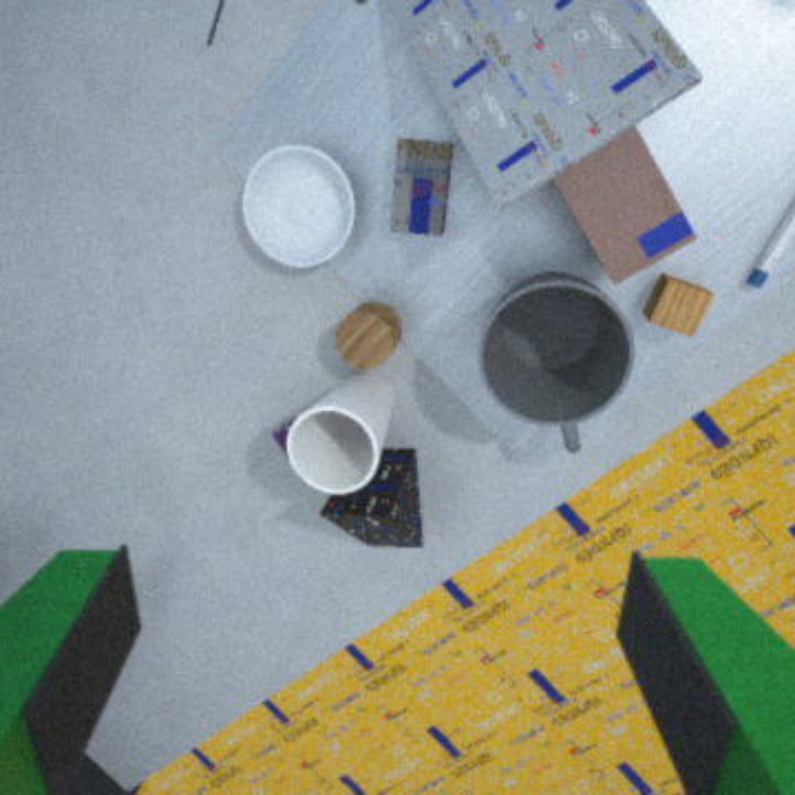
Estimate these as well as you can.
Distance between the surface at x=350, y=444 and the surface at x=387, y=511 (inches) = 3 in
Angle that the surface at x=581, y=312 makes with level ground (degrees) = 1°
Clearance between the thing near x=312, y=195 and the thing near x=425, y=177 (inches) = 1 in
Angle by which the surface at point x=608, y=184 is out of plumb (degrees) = 90°
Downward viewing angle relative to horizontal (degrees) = 68°
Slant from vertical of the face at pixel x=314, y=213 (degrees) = 90°
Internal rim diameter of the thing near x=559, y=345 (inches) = 4 in
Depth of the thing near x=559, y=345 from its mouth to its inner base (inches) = 4 in
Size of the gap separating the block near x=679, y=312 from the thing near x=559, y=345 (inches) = 1 in
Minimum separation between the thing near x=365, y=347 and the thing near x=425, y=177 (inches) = 2 in
